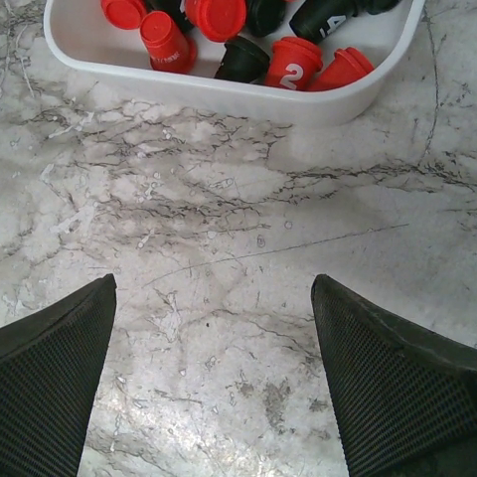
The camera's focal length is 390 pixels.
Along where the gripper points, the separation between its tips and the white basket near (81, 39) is 0.23 m.
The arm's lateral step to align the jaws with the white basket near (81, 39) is 0.10 m to the left.
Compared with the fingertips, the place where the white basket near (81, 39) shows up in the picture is higher.
